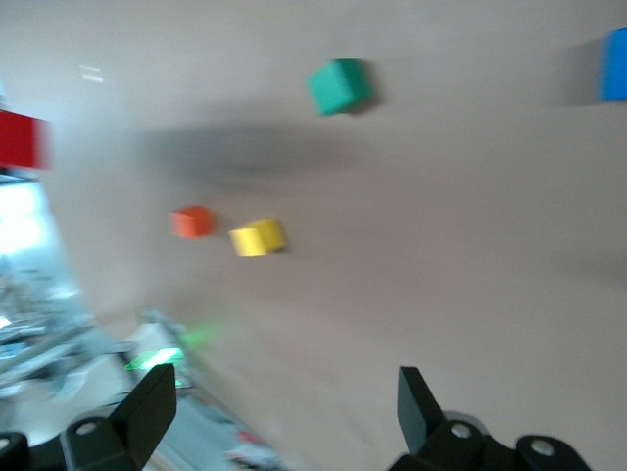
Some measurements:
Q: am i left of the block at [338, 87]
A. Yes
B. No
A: A
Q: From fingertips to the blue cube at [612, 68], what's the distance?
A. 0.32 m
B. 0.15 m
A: A
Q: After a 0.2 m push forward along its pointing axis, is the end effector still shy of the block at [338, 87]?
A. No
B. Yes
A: B
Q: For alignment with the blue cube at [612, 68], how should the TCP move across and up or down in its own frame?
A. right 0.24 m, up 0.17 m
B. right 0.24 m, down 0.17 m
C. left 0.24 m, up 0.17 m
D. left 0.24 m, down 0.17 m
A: A
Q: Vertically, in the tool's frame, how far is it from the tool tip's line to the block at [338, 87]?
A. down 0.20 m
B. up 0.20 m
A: B
